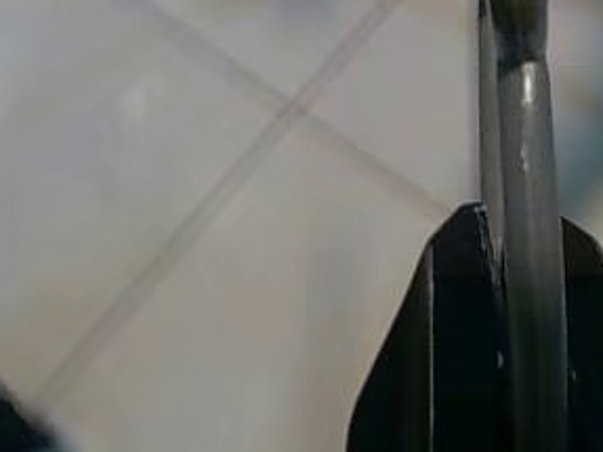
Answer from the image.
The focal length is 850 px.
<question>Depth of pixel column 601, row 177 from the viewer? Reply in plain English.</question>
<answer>Measured from the camera, pixel column 601, row 177 is 79.0 cm away.</answer>
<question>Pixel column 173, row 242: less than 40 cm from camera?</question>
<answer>nope</answer>
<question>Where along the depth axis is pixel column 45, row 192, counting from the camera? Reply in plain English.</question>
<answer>From the viewpoint of this photo, pixel column 45, row 192 is 90.8 cm away.</answer>
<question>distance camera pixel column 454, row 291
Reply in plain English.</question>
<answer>Pixel column 454, row 291 has a depth from the camera of 8.1 cm.</answer>
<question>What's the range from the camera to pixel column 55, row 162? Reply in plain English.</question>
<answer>Pixel column 55, row 162 lies at roughly 91.7 cm from the camera.</answer>
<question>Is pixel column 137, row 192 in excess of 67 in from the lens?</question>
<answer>nope</answer>
